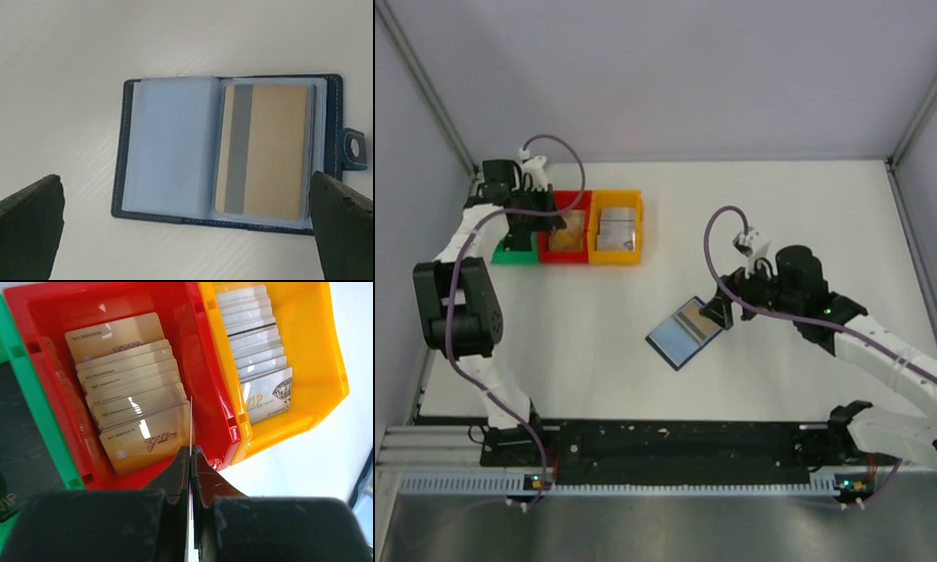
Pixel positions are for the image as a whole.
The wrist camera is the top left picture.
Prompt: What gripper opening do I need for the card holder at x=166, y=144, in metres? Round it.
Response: about 0.10 m

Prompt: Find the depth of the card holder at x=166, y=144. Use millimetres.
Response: about 307 mm

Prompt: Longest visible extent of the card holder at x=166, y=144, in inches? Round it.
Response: about 7 in

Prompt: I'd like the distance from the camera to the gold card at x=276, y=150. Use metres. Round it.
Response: about 0.28 m

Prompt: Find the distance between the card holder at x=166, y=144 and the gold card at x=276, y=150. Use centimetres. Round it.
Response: about 8 cm

